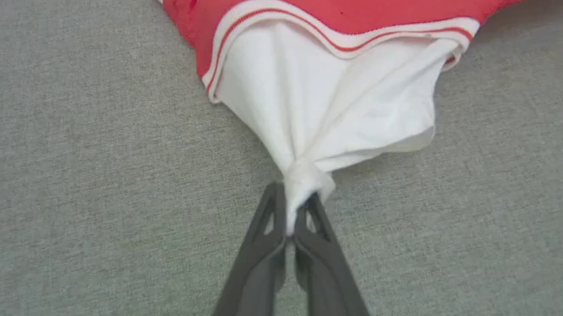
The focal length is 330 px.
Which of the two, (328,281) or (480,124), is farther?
(480,124)

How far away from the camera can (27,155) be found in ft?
0.533

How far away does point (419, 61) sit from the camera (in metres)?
0.148

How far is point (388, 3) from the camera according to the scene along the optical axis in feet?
0.606

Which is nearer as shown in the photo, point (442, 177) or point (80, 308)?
point (80, 308)

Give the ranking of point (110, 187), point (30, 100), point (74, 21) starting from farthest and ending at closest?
point (74, 21), point (30, 100), point (110, 187)

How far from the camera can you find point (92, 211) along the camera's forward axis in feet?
0.497

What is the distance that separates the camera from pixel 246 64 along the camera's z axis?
147 millimetres

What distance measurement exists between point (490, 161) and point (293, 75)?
109mm

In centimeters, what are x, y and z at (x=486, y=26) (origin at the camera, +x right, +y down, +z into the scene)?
(12.4, -8.0, 20.1)

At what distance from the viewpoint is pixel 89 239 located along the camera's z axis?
14.7 centimetres

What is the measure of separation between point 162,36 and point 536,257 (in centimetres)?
22.7

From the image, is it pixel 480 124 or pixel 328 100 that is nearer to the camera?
pixel 328 100

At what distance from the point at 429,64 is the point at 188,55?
0.126 meters

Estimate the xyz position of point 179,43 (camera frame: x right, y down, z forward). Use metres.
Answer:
(-0.059, -0.067, 0.192)

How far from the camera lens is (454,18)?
16.8 cm

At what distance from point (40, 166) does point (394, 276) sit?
177mm

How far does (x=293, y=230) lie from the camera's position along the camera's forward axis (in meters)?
0.087

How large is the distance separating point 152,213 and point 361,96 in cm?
10.7

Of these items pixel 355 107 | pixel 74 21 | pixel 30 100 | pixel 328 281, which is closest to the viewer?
pixel 328 281

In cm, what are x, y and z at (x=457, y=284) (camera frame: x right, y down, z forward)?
(7.9, 5.7, 14.5)

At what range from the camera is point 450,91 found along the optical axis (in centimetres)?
18.0

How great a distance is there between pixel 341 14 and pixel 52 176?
0.169 metres
